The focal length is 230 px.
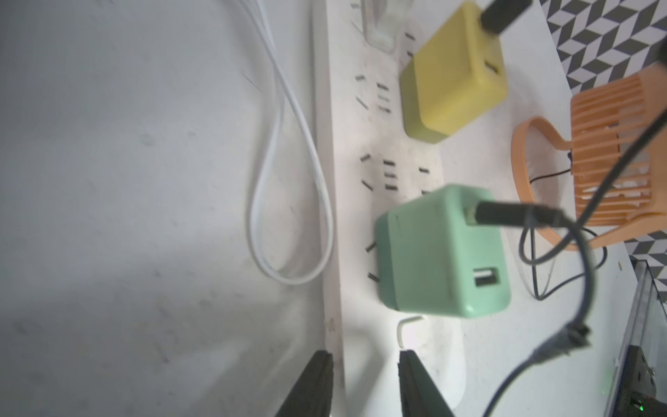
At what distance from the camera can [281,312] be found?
114 millimetres

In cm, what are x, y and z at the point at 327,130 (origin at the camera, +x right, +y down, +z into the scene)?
(-0.8, -3.8, 11.3)

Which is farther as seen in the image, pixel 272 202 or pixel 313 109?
pixel 313 109

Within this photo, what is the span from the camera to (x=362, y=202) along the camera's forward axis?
0.111 metres

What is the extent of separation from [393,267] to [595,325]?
1.292ft

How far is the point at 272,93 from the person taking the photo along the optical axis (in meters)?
0.128

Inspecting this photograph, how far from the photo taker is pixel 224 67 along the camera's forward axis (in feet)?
0.384

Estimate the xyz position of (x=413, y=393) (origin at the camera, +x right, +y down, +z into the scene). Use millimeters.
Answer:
(20, 48, 67)

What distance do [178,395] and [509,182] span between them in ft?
0.991

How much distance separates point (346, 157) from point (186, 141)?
72 millimetres

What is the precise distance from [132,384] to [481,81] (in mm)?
182

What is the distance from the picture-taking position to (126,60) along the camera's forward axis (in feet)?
0.322

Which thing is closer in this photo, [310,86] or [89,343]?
[89,343]

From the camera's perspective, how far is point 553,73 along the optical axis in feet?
1.302

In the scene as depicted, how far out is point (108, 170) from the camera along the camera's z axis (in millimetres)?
91

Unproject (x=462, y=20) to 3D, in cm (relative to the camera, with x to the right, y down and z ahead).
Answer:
(5.7, -8.8, 11.2)

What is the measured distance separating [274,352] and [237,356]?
0.63 inches

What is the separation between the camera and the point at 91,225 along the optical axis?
0.086m

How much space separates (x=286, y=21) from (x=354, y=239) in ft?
0.427

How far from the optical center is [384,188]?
12.0 cm

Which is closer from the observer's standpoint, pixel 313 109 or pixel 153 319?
pixel 153 319
